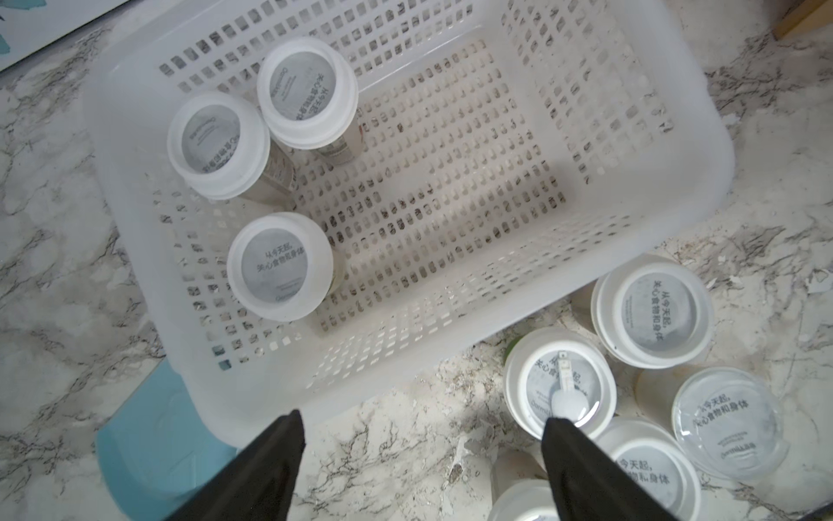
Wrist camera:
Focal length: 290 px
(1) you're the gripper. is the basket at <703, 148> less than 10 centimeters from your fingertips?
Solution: no
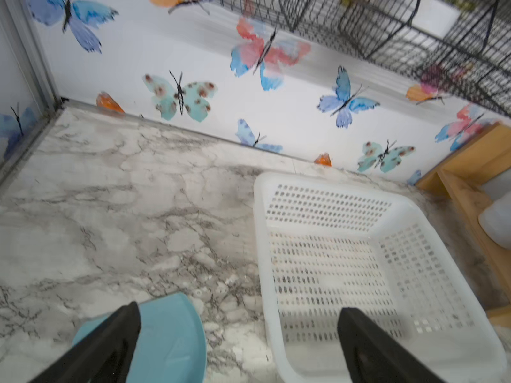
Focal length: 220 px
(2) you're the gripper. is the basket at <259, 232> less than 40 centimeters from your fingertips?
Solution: yes
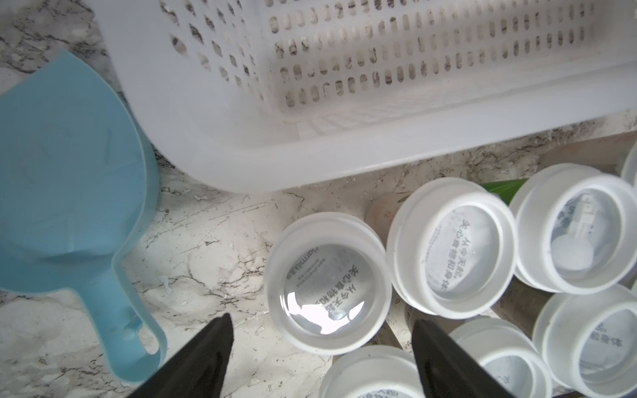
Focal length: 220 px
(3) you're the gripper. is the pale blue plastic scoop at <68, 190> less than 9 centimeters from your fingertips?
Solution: no
